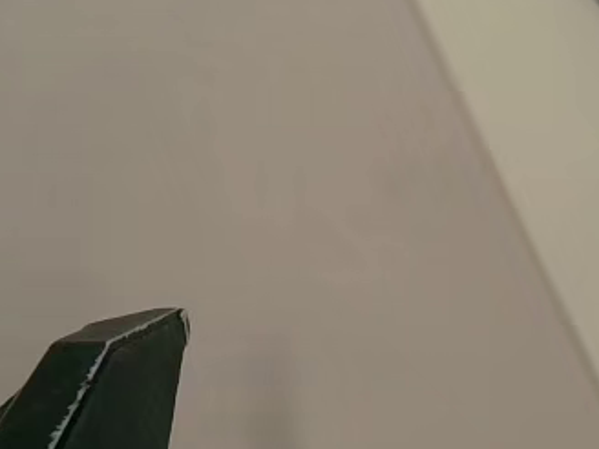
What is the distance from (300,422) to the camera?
20.8cm

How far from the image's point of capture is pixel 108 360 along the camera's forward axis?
0.241ft

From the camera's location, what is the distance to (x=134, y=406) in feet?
0.261

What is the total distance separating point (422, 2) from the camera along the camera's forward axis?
353 mm

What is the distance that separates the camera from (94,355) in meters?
0.074

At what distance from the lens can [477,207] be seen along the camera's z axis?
0.325m

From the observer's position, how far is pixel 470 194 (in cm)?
32.4

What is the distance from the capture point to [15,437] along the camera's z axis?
63 mm

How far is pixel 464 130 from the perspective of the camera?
0.340 m
